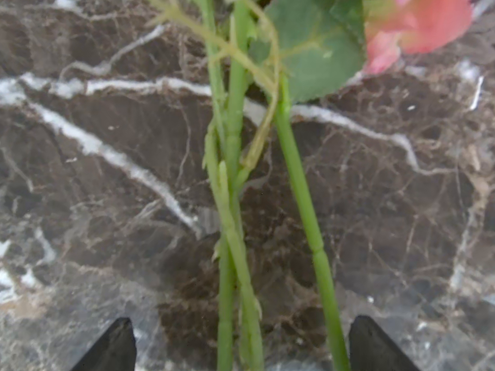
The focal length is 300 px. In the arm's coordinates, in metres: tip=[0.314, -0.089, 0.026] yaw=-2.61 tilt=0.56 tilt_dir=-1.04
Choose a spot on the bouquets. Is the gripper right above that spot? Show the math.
Bouquets: at (236, 129)
Where the gripper would land: (241, 326)
Gap right in the picture: about -0.002 m
Gap up in the picture: about 0.062 m
Picture right, in the arm's axes = (cos(yaw), sin(yaw)) = (cos(-2.61), sin(-2.61)) = (-0.862, -0.507)
Picture up, in the arm's axes = (-sin(yaw), cos(yaw)) = (0.507, -0.862)
Move = gap right * picture right + gap up * picture up = -0.002 * (-0.862, -0.507) + 0.062 * (0.507, -0.862) = (0.033, -0.052) m
Target = tip + move = (0.314, -0.089) + (0.033, -0.052) = (0.347, -0.141) m
Length of the move = sqrt(0.033^2 + (-0.052)^2) = 0.062 m
Lined up (within 0.02 m)? 0.062 >= 0.02, so no
